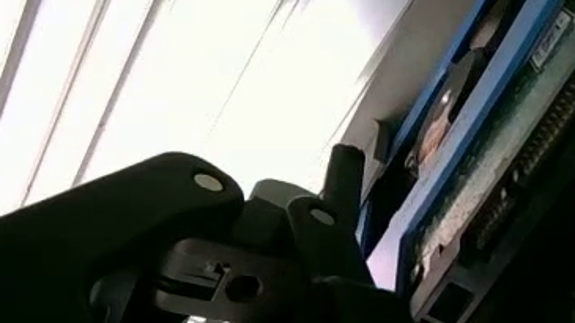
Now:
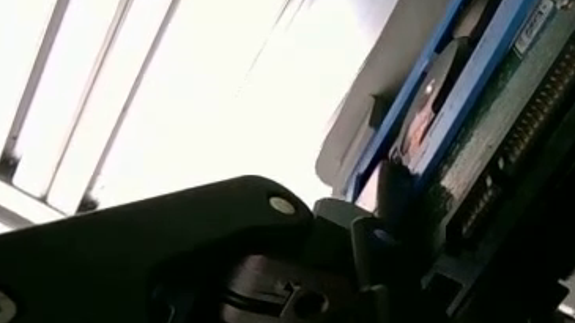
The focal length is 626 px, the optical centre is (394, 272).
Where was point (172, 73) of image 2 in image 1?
[154, 90]
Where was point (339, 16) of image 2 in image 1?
[338, 29]
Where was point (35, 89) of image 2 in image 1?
[4, 106]
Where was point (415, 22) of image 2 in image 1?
[422, 37]
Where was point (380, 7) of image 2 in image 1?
[383, 19]
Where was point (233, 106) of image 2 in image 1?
[222, 126]
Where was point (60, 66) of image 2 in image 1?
[31, 82]
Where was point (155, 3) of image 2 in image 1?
[134, 14]
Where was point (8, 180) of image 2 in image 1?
out of view
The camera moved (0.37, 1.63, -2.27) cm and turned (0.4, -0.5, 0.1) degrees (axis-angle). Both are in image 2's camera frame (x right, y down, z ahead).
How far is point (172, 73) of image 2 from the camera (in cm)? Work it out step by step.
In image 1: (154, 90)
Lens distortion: small
Without the rotation = (154, 90) rotated by (-0.4, 0.5, -0.1) degrees = (160, 96)
Disparity in y = 96 - 73 = 23 px
Pixels from centre = 96 - 272 = -176 px
Depth = (focal length * move down - pixels from centre * move ahead) / disparity = (626 * 1.63 - (-176) * (-2.27)) / 23 = (1020.38 - 399.52) / 23 = 620.86 / 23 = 27.0 cm
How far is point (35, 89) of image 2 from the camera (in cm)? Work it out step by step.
In image 1: (4, 106)
Lens distortion: small
Without the rotation = (4, 106) rotated by (-0.4, 0.5, -0.1) degrees = (12, 112)
Disparity in x = 12 - 35 = -23 px
Pixels from centre = 12 - 394 = -382 px
Depth = (focal length * move right - pixels from centre * move ahead) / disparity = (626 * 0.37 - (-382) * (-2.27)) / (-23) = (231.62 - 867.14) / (-23) = -635.52 / (-23) = 27.6 cm
